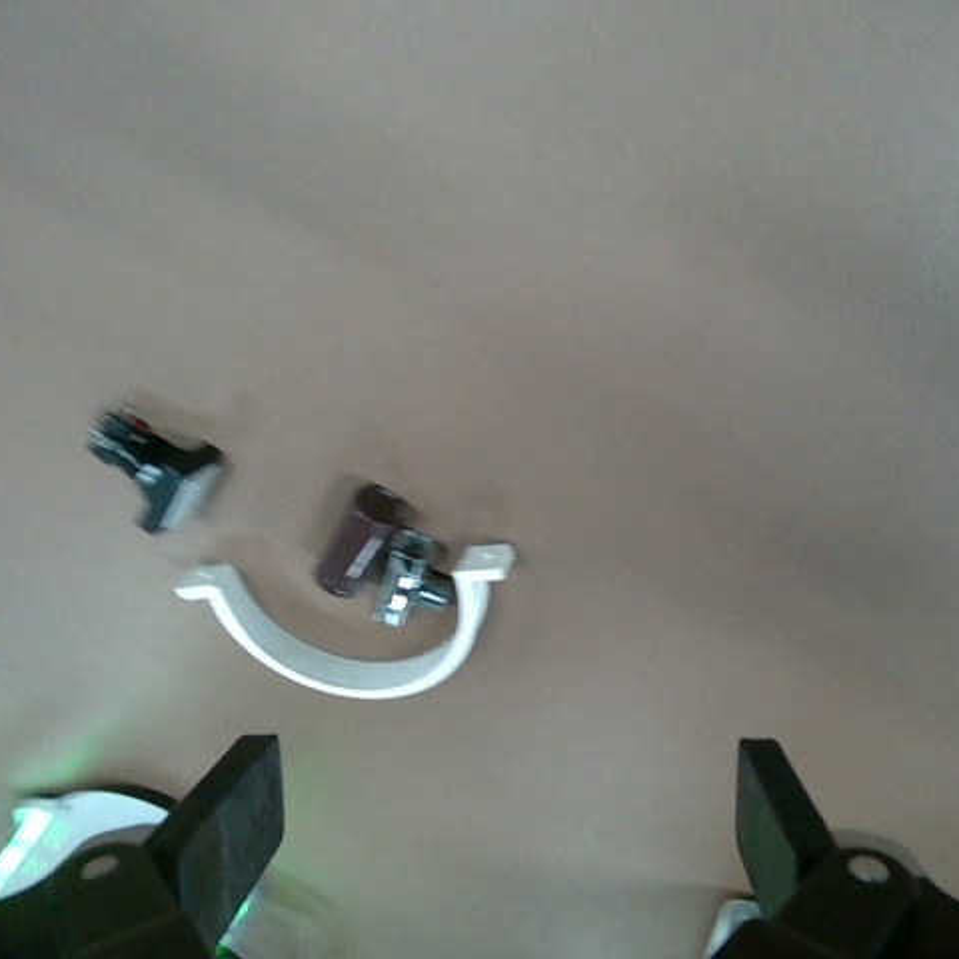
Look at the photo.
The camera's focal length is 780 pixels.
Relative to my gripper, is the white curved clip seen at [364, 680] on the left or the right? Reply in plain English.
Aligning the TCP with the white curved clip seen at [364, 680] requires a shift to the left.
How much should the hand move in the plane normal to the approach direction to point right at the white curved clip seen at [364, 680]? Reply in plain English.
The sideways and vertical offset from the gripper's axis to the white curved clip seen at [364, 680] is 10.9 cm to the left and 8.3 cm down.
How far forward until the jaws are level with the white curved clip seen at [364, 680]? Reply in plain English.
The forward distance from the fingertips along the gripper's axis to the white curved clip seen at [364, 680] is 30.4 cm.
